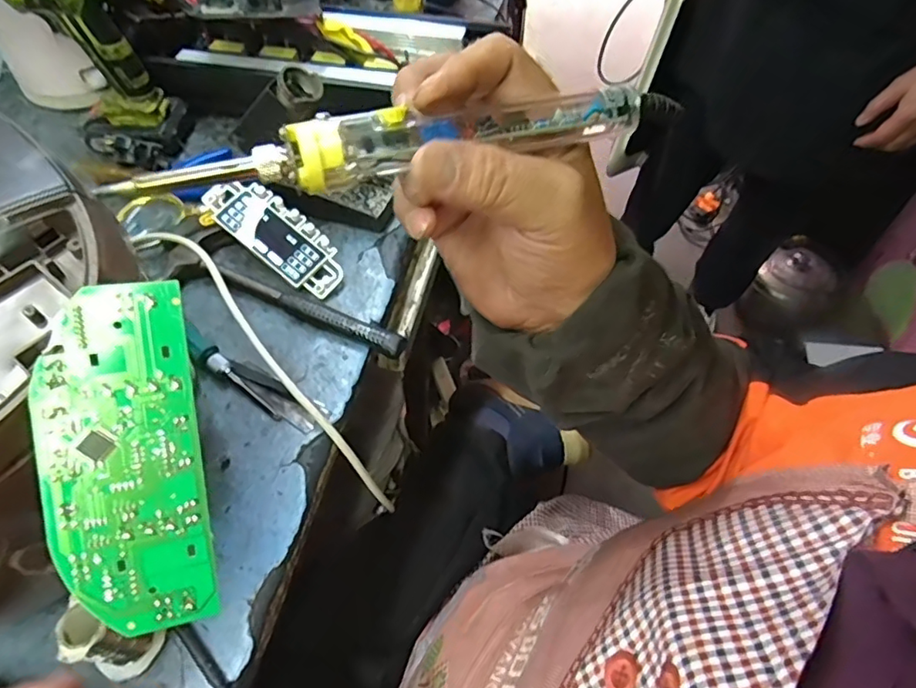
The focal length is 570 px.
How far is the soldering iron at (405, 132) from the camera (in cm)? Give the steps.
Edges: (96, 194), (671, 98)
Actual size across the view ≈ 22.7 cm
Size in the image = √((671 − 96)² + (194 − 98)²) = 583 px
Depth = focal length × actual size / size in the image = 570 × 22.7 / 583 = 22.2 cm
